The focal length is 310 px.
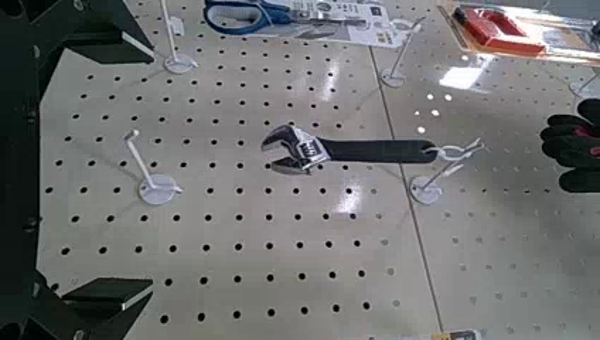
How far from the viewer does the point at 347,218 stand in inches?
12.39

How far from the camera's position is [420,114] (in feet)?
1.33

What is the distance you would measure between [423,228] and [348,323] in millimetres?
128

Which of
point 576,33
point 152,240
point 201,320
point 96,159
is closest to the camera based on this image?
point 201,320

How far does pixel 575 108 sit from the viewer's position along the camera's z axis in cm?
46.5

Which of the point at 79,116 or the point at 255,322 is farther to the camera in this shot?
the point at 79,116

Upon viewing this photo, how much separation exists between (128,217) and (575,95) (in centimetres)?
64.7

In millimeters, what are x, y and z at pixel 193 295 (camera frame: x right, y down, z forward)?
(-91, 104, 257)

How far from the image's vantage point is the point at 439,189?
13.74 inches

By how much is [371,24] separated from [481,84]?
22.9cm

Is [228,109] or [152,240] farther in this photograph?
[228,109]

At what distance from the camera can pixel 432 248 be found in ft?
1.03

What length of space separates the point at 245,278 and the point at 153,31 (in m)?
0.34

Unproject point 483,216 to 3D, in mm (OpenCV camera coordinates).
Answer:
(205, 50, 343)

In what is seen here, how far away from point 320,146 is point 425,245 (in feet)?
0.54

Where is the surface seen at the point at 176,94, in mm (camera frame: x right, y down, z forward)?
(-146, -91, 357)

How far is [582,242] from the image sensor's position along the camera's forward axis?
1.139ft

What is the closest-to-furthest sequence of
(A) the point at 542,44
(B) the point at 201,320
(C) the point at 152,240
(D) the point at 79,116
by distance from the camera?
1. (B) the point at 201,320
2. (C) the point at 152,240
3. (D) the point at 79,116
4. (A) the point at 542,44

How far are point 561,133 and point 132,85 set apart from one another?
457 millimetres

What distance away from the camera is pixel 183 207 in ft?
0.96

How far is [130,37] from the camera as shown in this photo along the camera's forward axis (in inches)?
4.34

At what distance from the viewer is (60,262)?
253 mm

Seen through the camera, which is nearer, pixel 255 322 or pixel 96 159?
pixel 255 322
